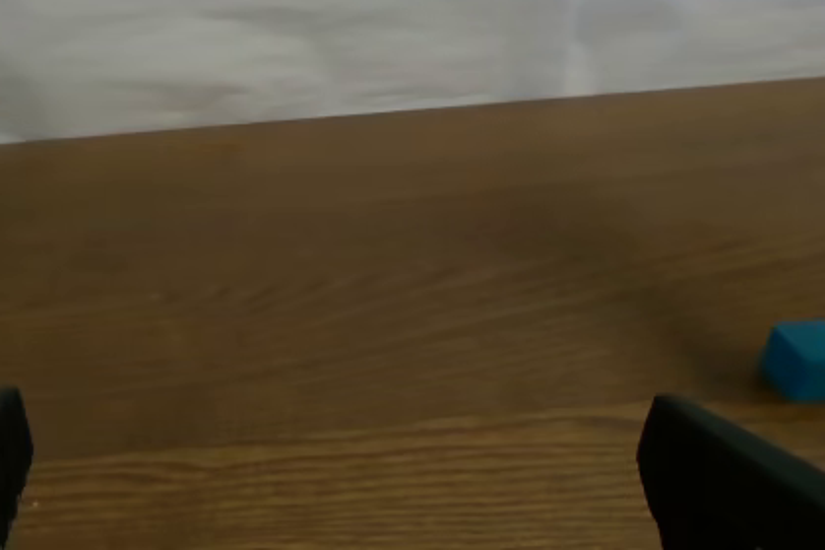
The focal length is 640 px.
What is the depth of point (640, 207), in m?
0.461
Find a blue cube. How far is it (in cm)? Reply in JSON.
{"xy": [808, 357], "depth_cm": 29.5}
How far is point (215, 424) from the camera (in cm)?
31.3
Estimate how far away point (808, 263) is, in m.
0.393
